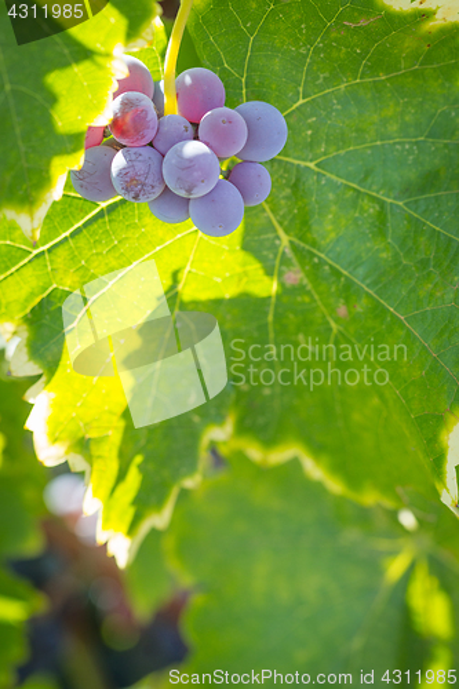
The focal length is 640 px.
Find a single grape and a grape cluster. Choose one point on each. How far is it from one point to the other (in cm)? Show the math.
Single grape: pixel (262, 131), depth ~ 16.2 cm
Grape cluster: pixel (184, 152), depth ~ 15.0 cm
Gap in the image plane ~ 2.1 cm
Depth gap = 16.2 - 15.0 = 1.2 cm
Straight-line distance = sqrt(gap in the image plane**2 + depth gap**2) = sqrt(2.1**2 + 1.2**2) = 2.4 cm
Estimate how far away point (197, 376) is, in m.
0.235
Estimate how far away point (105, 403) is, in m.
0.219
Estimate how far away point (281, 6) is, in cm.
17.9
